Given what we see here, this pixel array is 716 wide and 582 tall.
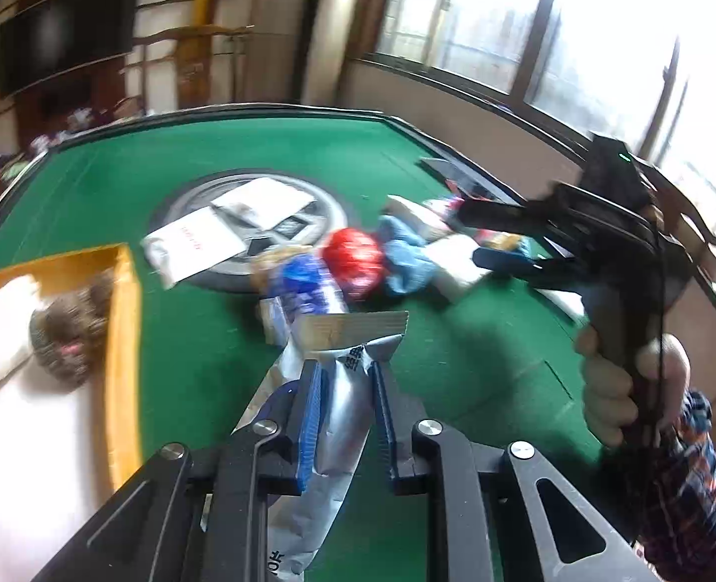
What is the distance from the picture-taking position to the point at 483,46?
1.15 m

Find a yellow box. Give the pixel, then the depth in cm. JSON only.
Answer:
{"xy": [125, 342], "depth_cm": 14.7}

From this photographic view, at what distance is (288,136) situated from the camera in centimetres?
50.4

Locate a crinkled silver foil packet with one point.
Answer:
(341, 425)

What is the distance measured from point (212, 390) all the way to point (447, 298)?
21.6cm

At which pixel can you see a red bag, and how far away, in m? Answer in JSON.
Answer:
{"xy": [354, 262], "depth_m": 0.237}

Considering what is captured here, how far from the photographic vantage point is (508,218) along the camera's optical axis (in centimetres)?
16.6

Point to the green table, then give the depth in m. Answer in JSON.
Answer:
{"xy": [201, 362], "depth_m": 0.182}

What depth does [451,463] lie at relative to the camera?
64 millimetres

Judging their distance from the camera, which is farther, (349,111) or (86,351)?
(349,111)

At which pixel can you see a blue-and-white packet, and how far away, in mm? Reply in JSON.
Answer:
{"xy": [306, 282], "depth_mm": 197}

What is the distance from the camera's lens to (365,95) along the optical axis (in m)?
1.79

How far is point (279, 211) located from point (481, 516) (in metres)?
0.32

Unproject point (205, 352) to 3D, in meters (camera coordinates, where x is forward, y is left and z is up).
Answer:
(0.189, 0.104, -0.042)

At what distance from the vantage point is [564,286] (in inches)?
7.80

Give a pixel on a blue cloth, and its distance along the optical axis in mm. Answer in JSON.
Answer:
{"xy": [406, 262], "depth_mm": 248}

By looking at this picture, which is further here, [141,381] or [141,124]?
[141,124]

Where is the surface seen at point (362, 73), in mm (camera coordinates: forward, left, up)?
(1752, -49, 1508)

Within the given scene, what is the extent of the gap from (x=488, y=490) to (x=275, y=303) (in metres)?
0.17

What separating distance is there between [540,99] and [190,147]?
136.9cm

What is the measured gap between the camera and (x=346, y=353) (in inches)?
4.80

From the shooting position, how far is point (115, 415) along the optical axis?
11.2 centimetres

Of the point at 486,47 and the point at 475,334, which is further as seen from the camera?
the point at 486,47
